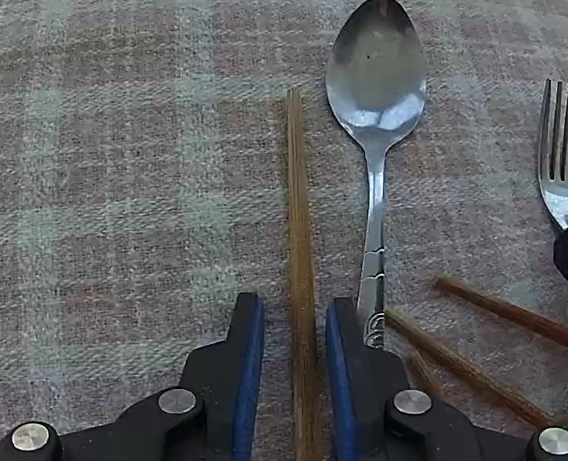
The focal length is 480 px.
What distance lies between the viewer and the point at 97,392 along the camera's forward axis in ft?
0.377

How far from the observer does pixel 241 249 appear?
13.1cm

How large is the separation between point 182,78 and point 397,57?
0.070 meters

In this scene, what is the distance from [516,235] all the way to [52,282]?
0.146 meters

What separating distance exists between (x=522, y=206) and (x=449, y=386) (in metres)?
0.068

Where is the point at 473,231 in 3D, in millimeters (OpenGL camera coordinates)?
(62, -1, -147)

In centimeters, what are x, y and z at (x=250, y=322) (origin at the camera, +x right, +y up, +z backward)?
(-0.7, -2.1, -10.5)

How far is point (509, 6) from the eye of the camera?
0.178 metres

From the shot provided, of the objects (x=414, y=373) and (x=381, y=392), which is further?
(x=414, y=373)

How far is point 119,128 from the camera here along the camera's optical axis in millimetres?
132

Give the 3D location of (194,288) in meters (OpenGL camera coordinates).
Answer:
(-0.024, -0.016, -0.127)

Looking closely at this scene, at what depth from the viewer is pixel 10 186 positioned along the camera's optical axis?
122mm

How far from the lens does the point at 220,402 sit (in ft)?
0.265

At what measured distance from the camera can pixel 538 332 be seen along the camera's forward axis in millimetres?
143

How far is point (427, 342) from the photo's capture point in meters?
0.132

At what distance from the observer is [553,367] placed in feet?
0.465

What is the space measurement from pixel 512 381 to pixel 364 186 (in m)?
0.081

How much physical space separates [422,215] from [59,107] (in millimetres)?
117

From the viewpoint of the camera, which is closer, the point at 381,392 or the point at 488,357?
the point at 381,392

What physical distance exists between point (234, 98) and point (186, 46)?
0.080ft

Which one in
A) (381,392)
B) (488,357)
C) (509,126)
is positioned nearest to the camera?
(381,392)

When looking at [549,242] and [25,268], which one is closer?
[25,268]

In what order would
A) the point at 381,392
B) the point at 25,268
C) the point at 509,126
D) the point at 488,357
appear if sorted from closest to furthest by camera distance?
the point at 381,392 < the point at 25,268 < the point at 488,357 < the point at 509,126
